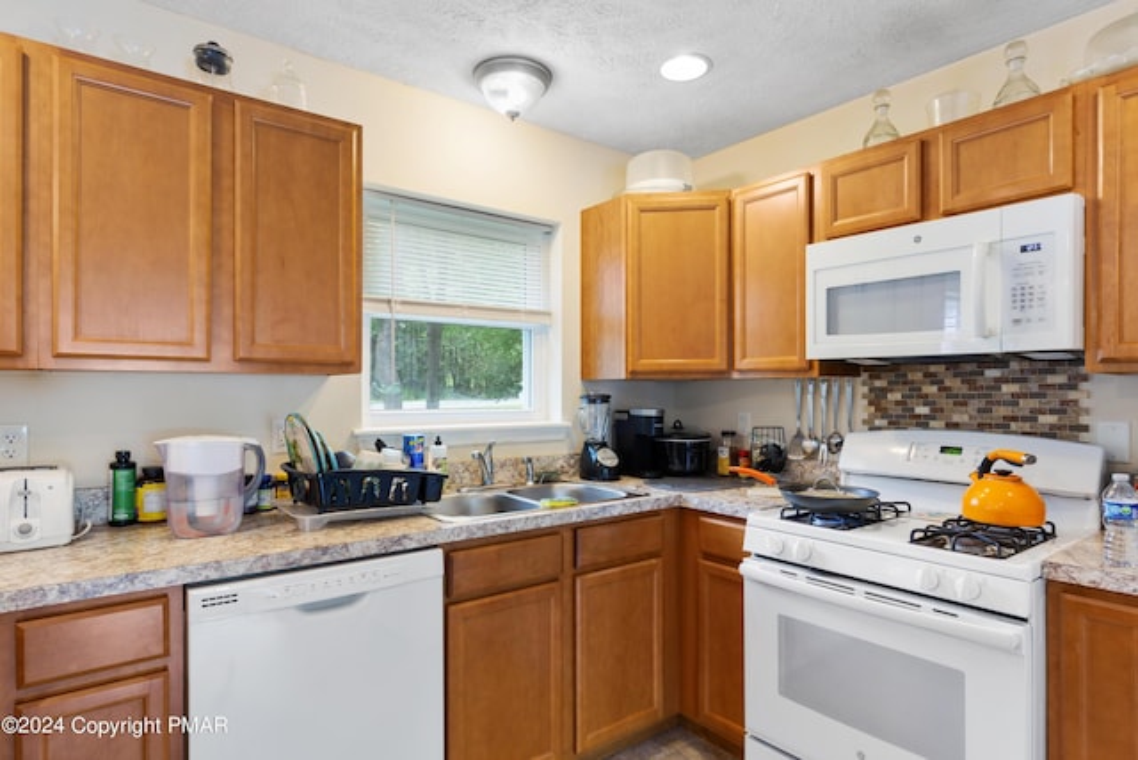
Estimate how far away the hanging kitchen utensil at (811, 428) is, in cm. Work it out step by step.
Edge pixels: (814, 381), (809, 457)
Real size ≈ 32.1 cm
Size in the image = √((814 − 809)² + (457 − 381)²) = 76 px
Focal length ≈ 640 px
Distance from the camera = focal length × real size ÷ size in the image = 640 × 32.1 ÷ 76 = 270.3 cm
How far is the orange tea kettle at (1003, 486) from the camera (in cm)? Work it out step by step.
Edge pixels: (960, 506), (1046, 506)
Real size ≈ 22.5 cm
Size in the image = 1046 − 960 = 86 px
Distance from the camera = focal length × real size ÷ size in the image = 640 × 22.5 ÷ 86 = 167.4 cm
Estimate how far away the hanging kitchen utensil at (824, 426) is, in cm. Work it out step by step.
Edge pixels: (825, 379), (827, 464)
Real size ≈ 35.2 cm
Size in the image = √((827 − 825)² + (464 − 379)²) = 85 px
Distance from the camera = focal length × real size ÷ size in the image = 640 × 35.2 ÷ 85 = 265.0 cm
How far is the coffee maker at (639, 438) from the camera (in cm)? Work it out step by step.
Edge pixels: (639, 408), (639, 477)
Real size ≈ 30.7 cm
Size in the image = 477 − 408 = 69 px
Distance from the camera = focal length × real size ÷ size in the image = 640 × 30.7 ÷ 69 = 284.8 cm
